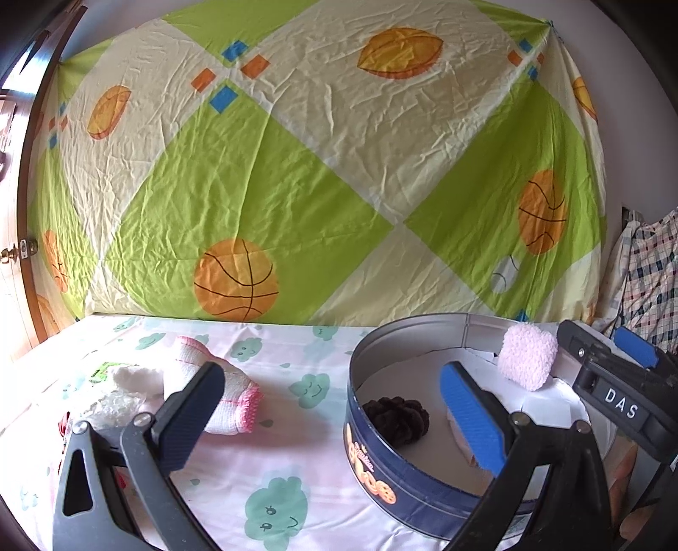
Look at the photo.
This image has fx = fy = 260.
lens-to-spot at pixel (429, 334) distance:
315 mm
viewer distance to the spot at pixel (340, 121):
306 mm
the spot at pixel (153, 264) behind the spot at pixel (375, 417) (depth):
190 mm
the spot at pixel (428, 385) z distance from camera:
264 mm
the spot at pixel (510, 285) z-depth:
388 mm
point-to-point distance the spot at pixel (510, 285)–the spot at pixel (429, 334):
221 mm
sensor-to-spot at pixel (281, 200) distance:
342 mm
